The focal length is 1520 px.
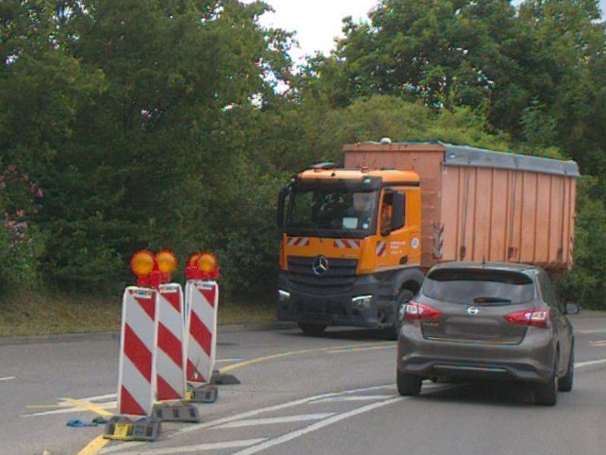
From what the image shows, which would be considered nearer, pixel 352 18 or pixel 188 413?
pixel 188 413

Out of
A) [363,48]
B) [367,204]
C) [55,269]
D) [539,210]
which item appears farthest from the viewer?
[363,48]

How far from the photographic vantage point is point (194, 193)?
1388 inches

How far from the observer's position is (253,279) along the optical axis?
35.7 m

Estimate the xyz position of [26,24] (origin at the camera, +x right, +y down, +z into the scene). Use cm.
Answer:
(-524, -368, 2863)

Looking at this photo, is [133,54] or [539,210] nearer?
[133,54]

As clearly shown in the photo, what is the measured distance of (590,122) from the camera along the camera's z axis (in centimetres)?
5097

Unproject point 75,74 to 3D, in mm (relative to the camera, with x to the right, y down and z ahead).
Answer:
(-4011, -2579, 26721)

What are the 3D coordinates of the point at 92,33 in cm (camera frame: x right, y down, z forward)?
(-428, -375, 3083)

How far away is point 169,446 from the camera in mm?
11601

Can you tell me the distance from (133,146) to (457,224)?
692 cm

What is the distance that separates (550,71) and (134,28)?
24601 millimetres

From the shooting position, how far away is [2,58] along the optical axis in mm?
32468

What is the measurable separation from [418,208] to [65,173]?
7.12 metres

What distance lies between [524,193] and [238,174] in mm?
6447

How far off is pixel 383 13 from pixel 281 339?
26.2 m

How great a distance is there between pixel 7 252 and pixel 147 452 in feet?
53.0

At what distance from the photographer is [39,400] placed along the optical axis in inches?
579

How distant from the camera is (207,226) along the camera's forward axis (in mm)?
35901

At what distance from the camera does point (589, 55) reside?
164ft

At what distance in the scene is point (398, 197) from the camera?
3100 centimetres

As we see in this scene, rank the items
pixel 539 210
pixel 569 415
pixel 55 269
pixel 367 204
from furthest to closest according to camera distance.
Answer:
pixel 539 210 > pixel 367 204 > pixel 55 269 > pixel 569 415

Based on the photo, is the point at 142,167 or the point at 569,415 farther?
the point at 142,167
